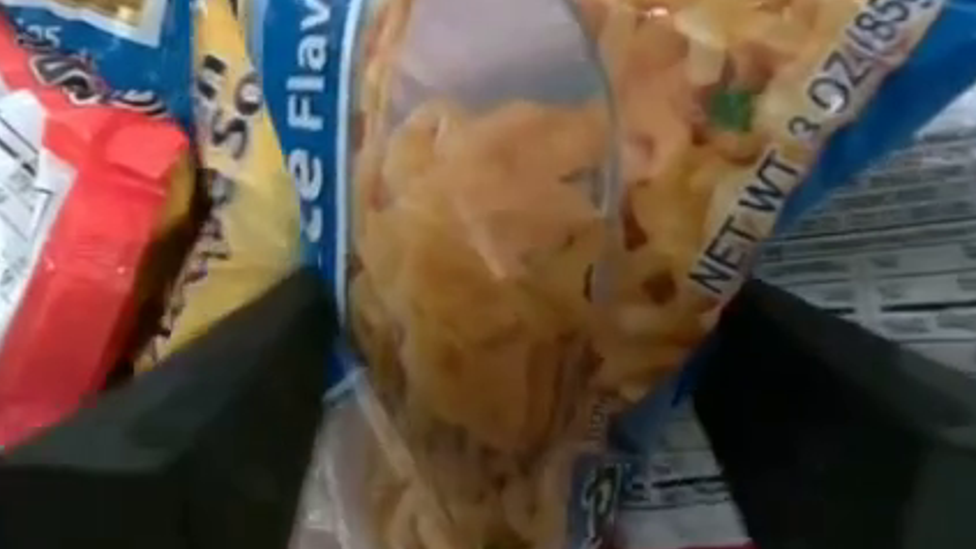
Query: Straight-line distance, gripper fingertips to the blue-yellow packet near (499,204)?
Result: ~1.5in
